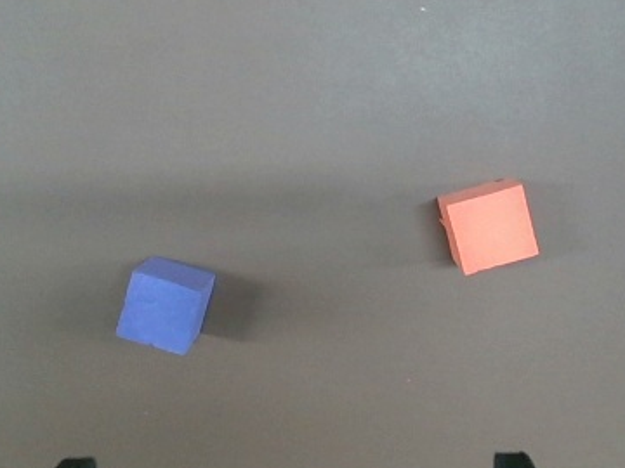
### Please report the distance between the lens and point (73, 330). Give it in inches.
It's about 24.7 in away.

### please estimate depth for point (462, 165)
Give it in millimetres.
Roughly 574 mm.

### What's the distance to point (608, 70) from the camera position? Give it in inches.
It's 21.6 in away.

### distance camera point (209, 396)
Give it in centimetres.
Looks like 63.0 cm.

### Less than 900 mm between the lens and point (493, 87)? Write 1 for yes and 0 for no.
1

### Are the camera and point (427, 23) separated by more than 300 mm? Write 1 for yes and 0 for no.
1

